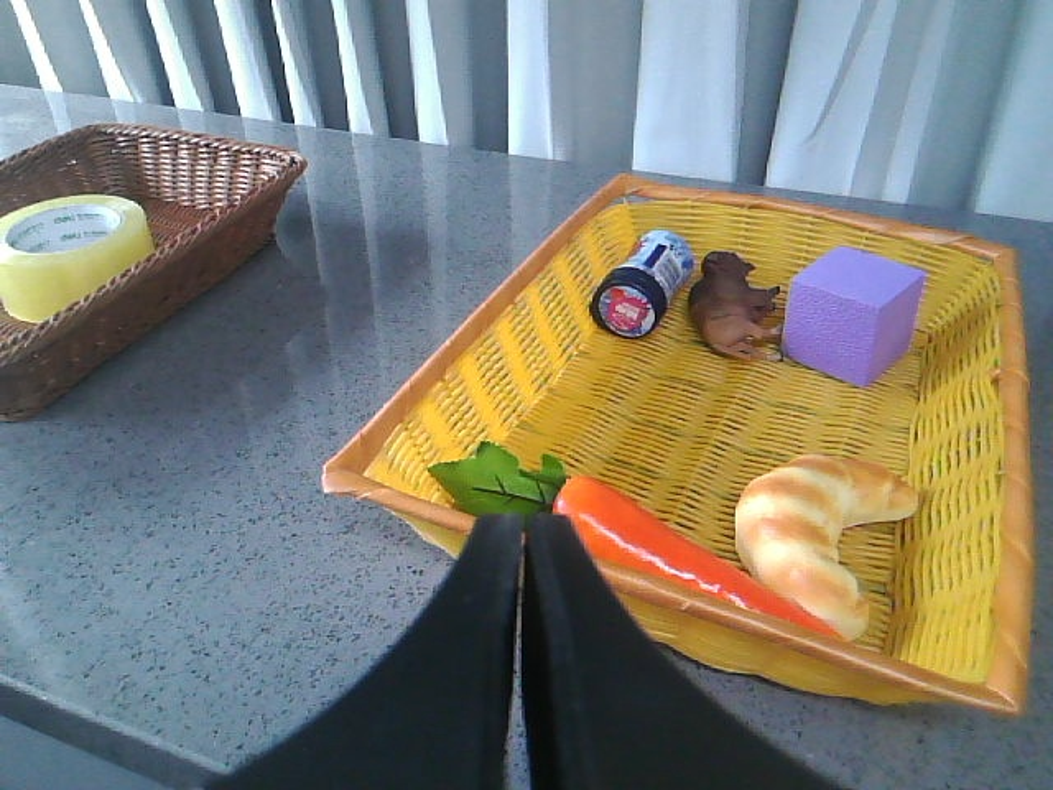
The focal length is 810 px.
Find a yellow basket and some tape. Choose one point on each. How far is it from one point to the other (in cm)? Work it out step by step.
Yellow basket: pixel (678, 423), depth: about 50.2 cm
Tape: pixel (63, 246), depth: about 62.3 cm
Offset in the image plane: about 46.5 cm
Depth offset = 62.3 - 50.2 = 12.1 cm
Total distance = sqrt(offset in the image plane^2 + depth offset^2) = sqrt(46.5^2 + 12.1^2) = 48.0 cm
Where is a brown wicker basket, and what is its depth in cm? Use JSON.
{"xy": [209, 193], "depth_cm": 73.3}
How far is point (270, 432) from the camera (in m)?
0.510
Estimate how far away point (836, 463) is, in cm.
41.7
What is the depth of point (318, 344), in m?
0.585
